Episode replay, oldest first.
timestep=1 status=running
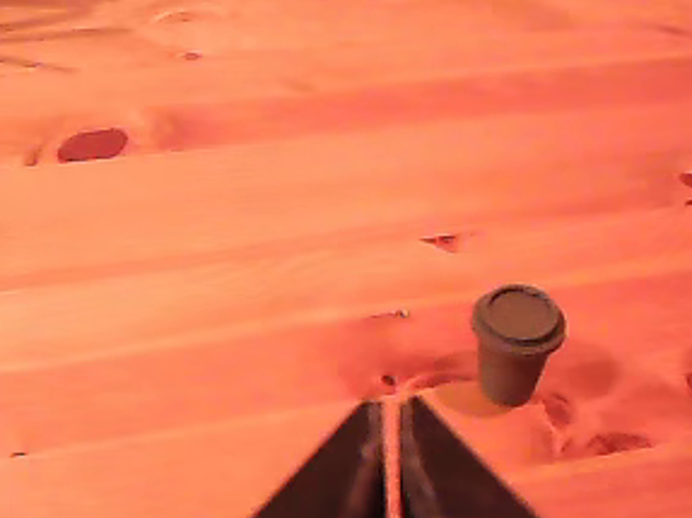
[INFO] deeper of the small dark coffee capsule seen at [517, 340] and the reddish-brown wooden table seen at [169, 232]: the reddish-brown wooden table
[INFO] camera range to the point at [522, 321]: 0.427 m
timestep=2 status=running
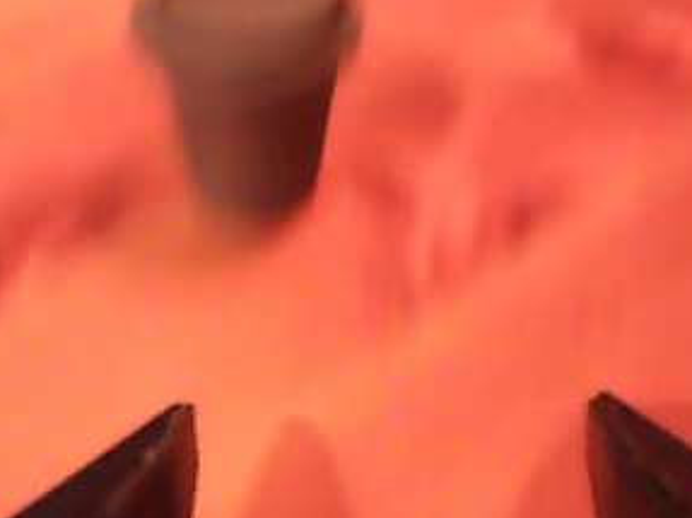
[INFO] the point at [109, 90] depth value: 0.209 m
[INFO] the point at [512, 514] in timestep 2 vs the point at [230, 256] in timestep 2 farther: the point at [230, 256] in timestep 2
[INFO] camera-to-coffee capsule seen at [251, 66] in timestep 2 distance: 0.161 m
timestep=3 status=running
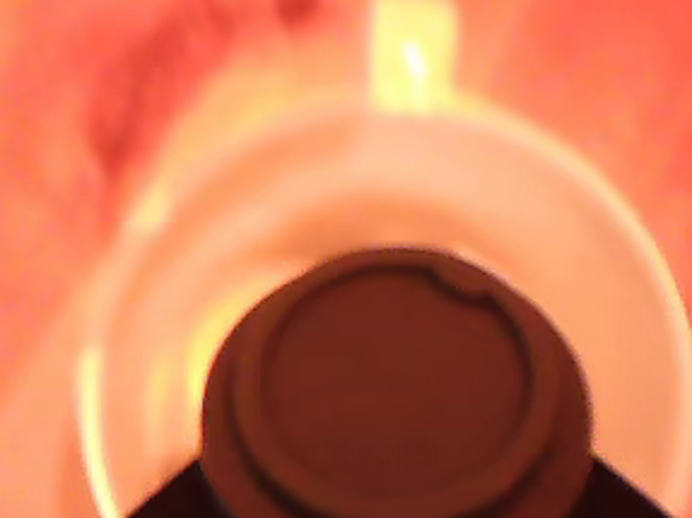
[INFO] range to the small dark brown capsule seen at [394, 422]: 0.099 m
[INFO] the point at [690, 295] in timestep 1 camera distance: 0.497 m
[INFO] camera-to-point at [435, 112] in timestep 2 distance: 0.208 m
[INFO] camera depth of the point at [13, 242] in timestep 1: 0.502 m
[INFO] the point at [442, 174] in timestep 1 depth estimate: 0.560 m
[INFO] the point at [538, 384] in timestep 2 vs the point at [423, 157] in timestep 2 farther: the point at [423, 157] in timestep 2
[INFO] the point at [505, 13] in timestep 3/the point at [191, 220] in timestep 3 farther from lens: the point at [505, 13] in timestep 3
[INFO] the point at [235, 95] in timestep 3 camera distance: 0.231 m
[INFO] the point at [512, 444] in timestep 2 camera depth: 0.158 m
